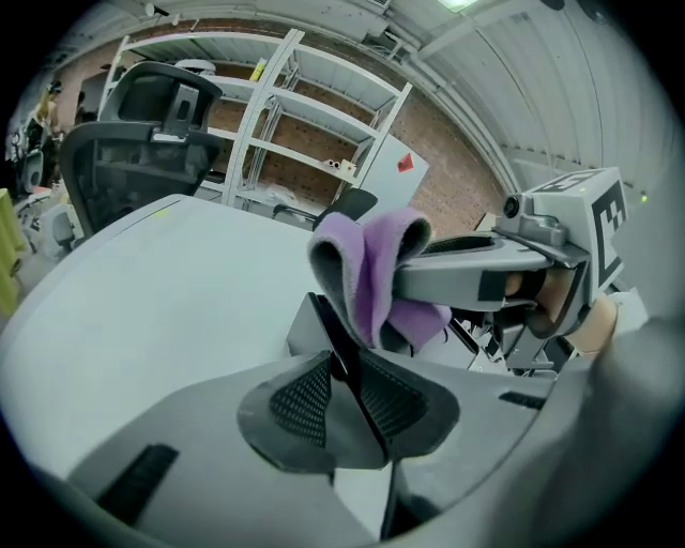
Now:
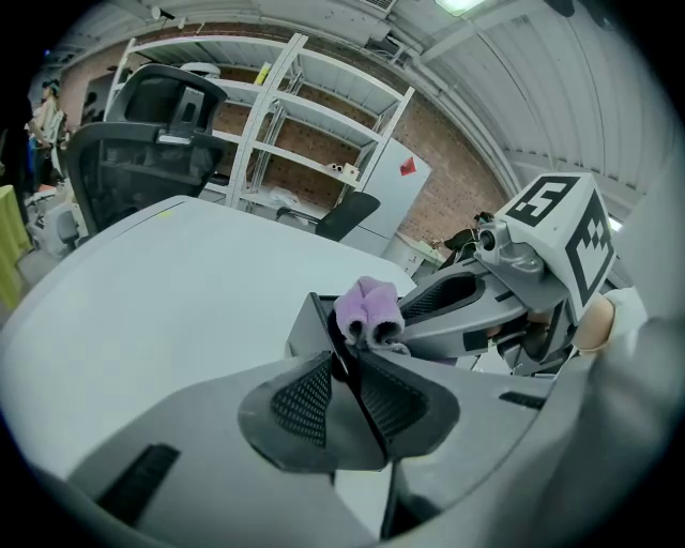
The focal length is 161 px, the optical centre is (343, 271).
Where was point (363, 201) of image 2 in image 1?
[360, 198]
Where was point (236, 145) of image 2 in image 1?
[231, 142]
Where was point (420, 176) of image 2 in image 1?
[417, 172]
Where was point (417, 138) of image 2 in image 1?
[415, 134]
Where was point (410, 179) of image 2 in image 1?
[407, 175]
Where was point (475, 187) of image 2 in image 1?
[473, 184]
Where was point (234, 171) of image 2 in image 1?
[230, 169]
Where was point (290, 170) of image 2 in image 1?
[287, 167]
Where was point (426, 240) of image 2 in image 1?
hidden
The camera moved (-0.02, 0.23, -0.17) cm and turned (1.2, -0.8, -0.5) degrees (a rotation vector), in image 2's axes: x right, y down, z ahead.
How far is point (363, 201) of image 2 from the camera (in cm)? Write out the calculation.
Match in image 1: (360, 198)
Lens distortion: small
With the camera's turn undone = (360, 198) rotated by (-1.2, 0.8, 0.5) degrees = (363, 202)
Shift in y = 202 − 201 = 1 px, too small to triangulate
Depth by eye ≈ 92.8 cm
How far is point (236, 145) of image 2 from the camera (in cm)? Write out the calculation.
Match in image 1: (231, 142)
Lens distortion: too large to triangulate
Depth by eye ≈ 129.9 cm
